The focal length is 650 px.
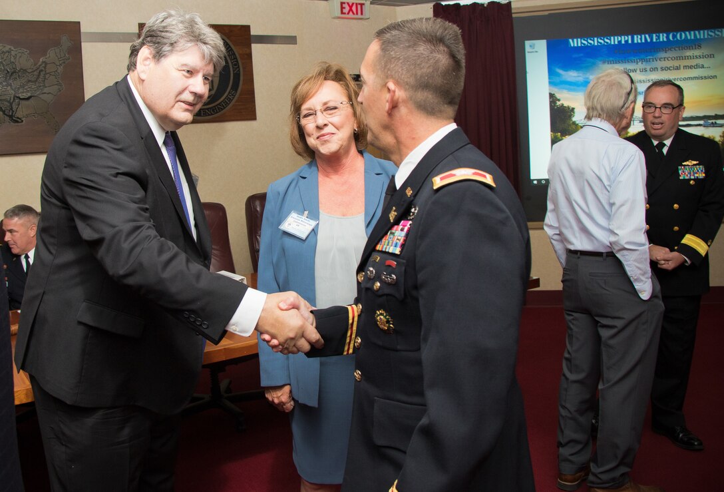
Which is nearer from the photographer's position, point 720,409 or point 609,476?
point 609,476

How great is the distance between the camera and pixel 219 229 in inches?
181

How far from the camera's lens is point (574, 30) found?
238 inches

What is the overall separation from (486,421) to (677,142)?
2784 mm

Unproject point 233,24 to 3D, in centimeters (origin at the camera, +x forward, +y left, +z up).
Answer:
(551, 110, 188)

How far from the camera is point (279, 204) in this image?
227 cm

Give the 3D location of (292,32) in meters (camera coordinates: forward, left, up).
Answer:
(5.81, 0.62, 1.91)

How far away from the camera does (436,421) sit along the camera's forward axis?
1109 mm

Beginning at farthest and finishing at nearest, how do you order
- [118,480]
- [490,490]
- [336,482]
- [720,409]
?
[720,409] > [336,482] > [118,480] > [490,490]

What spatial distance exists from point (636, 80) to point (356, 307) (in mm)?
5260

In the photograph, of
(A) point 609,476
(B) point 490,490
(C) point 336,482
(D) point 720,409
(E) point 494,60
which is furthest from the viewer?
(E) point 494,60

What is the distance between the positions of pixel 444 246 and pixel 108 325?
1.01 metres

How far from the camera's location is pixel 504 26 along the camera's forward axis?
597 centimetres

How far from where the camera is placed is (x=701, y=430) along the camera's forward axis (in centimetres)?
346

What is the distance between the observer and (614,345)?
2764 mm

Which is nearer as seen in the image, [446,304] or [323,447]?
[446,304]

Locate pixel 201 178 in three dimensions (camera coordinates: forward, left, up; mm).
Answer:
(5504, 1366, 577)

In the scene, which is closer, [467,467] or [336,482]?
[467,467]

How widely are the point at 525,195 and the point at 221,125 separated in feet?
9.62

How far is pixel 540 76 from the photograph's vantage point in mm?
6152

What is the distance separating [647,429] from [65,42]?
4.71 meters

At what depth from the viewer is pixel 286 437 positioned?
3.68 metres

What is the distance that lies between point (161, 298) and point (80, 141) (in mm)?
445
